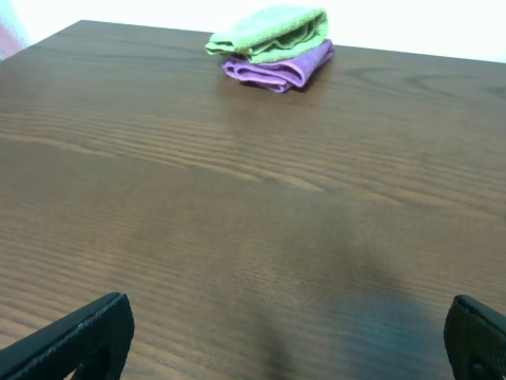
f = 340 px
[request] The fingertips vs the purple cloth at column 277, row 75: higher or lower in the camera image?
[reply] Lower
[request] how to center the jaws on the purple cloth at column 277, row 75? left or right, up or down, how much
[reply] 1.1 centimetres to the left, then 1.2 centimetres up
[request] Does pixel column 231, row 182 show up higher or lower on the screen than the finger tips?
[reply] Higher
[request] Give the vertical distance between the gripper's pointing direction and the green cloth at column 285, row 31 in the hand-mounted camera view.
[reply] 6.3 centimetres up
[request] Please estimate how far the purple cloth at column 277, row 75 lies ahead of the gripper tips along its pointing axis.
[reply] Approximately 38.9 centimetres
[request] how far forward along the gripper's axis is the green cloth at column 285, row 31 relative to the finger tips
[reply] Approximately 41.4 centimetres
